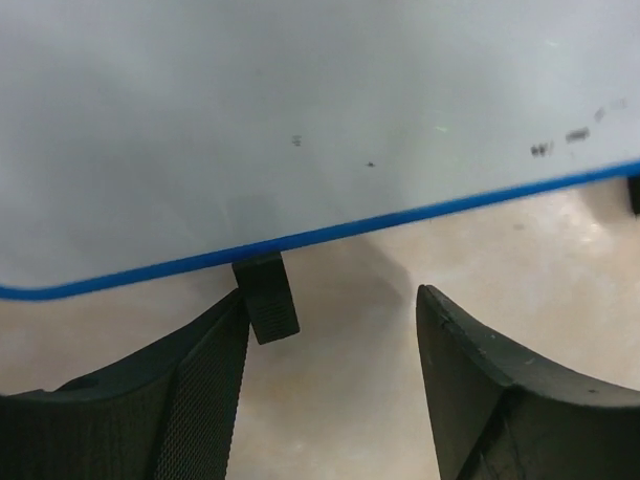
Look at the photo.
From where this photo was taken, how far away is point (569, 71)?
Point (569, 71) appears at a camera distance of 6.3 inches.

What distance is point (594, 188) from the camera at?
From where the picture was taken, point (594, 188) is about 6.4 inches away.

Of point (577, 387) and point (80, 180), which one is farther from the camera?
Of the pair point (80, 180) and point (577, 387), the one farther out is point (80, 180).

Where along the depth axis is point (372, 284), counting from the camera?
The z-distance from the camera to point (372, 284) is 6.3 inches.

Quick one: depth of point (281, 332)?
The camera is separated from point (281, 332) by 5.9 inches.

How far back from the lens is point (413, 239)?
The estimated depth of point (413, 239) from the camera is 6.3 inches.

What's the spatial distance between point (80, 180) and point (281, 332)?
The Euclidean distance from point (80, 180) to point (281, 332) measures 3.3 inches.

